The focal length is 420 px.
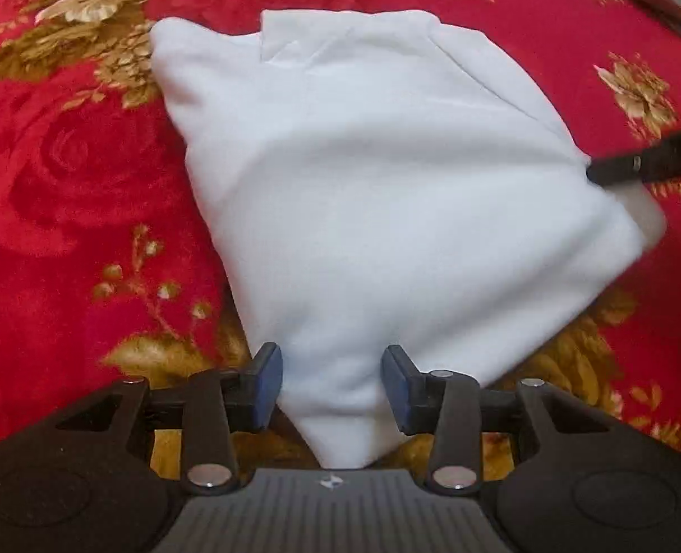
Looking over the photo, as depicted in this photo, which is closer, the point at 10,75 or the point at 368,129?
the point at 368,129

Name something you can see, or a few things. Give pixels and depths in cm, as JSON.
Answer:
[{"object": "red bedspread", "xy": [37, 193], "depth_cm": 21.2}, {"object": "white folded garment", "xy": [380, 193], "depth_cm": 17.5}]

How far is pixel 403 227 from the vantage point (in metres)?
0.171

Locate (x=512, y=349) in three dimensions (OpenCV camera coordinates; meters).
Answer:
(0.077, 0.033, 0.174)

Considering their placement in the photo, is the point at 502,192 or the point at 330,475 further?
the point at 502,192

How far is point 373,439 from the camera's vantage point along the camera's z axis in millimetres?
159

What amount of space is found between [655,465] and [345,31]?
265 millimetres

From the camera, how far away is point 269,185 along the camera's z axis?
16.6 cm

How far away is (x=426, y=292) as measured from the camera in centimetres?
16.3

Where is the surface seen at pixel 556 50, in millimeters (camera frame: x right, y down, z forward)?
(246, -251, 375)

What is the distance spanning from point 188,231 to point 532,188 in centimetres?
18.2

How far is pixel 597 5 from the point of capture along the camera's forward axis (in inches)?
20.98

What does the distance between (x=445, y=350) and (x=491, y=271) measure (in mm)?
39

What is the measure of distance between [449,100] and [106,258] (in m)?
0.206

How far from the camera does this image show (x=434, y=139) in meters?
0.188

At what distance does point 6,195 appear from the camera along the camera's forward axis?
8.19 inches

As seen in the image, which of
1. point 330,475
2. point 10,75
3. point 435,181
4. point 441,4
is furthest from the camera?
point 441,4

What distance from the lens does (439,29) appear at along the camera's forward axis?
0.809ft
